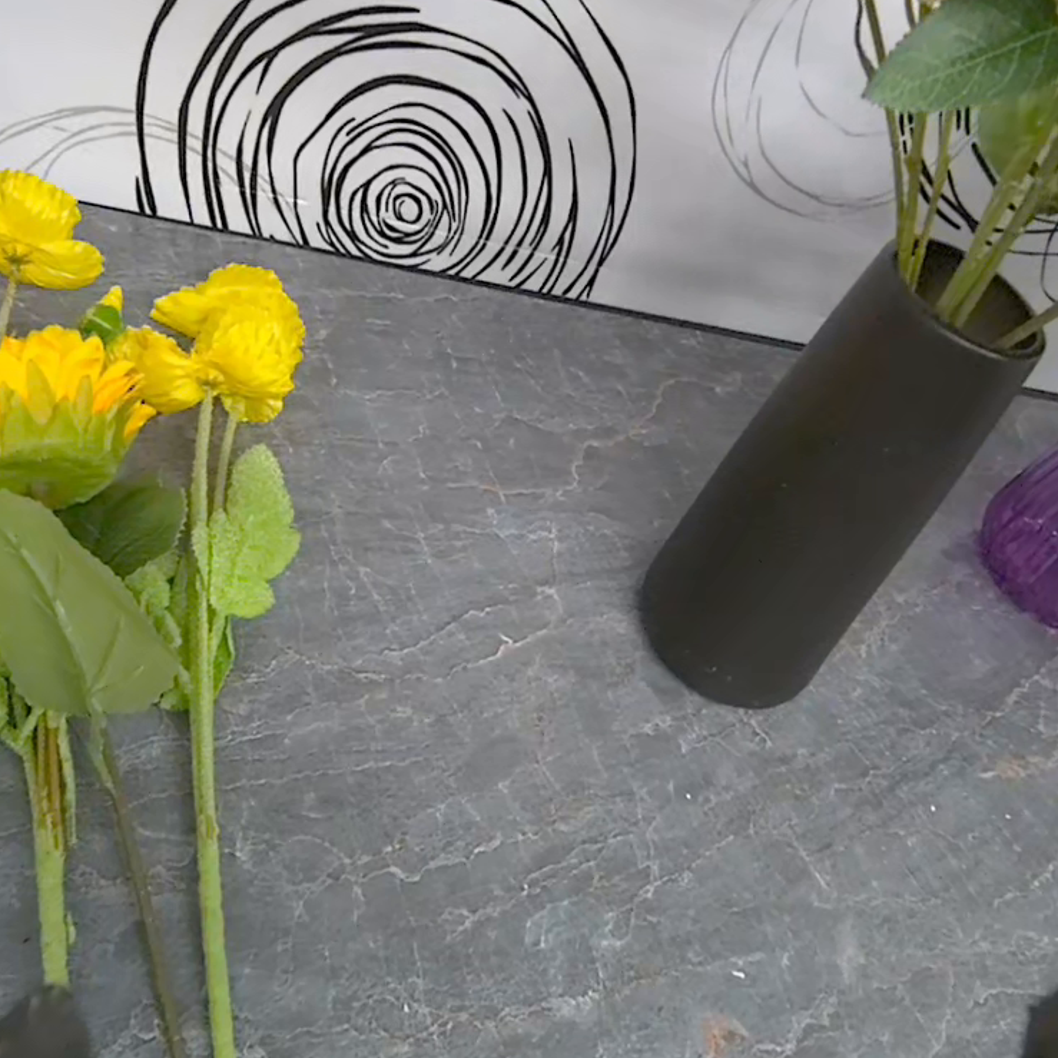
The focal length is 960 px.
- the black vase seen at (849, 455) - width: 3.1 inches
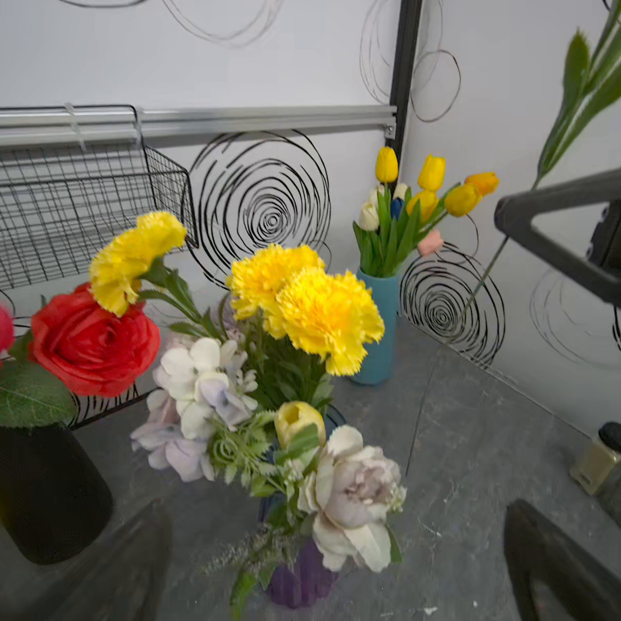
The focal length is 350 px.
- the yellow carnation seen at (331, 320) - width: 2.3 inches
